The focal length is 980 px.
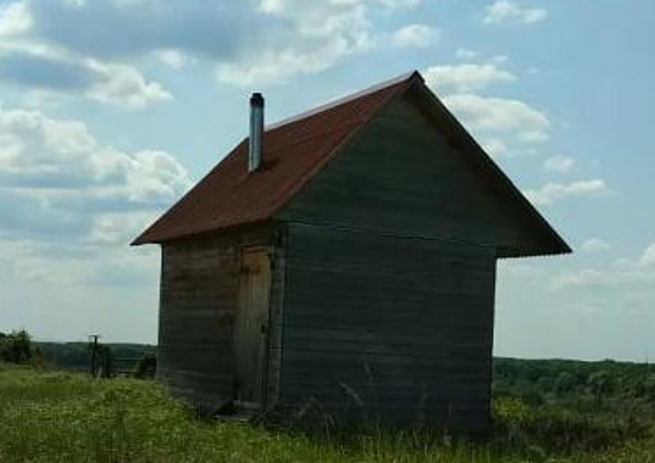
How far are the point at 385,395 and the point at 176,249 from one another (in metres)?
6.67

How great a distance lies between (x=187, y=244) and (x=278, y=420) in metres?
6.13

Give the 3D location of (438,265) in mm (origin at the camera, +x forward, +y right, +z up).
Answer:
(17903, 2026, -632)

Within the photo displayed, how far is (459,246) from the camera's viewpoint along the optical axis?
18255 mm

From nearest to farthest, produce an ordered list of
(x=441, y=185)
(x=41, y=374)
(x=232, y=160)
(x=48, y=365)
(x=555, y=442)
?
(x=555, y=442) → (x=441, y=185) → (x=232, y=160) → (x=41, y=374) → (x=48, y=365)

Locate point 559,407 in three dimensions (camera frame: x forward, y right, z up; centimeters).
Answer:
(2299, 546, -417)

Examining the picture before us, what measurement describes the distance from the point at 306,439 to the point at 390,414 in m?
4.31

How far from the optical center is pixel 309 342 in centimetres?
1641

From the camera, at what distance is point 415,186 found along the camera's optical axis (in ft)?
58.1

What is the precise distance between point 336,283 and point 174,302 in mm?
5998

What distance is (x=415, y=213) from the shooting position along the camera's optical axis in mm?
17654

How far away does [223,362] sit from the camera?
18531 millimetres

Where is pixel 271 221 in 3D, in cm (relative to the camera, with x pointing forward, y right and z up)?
(1661, -95, 16)

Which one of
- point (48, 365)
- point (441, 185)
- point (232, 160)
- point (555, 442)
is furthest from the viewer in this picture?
point (48, 365)

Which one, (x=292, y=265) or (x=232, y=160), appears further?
(x=232, y=160)

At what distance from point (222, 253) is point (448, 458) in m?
10.7

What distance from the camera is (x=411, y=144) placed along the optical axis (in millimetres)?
17708

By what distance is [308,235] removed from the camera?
653 inches

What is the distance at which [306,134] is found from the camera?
20023 mm

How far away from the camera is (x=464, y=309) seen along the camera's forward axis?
1817 cm

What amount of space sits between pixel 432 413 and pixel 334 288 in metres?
3.11

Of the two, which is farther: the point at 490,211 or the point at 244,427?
the point at 490,211

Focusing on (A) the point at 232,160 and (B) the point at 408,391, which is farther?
(A) the point at 232,160
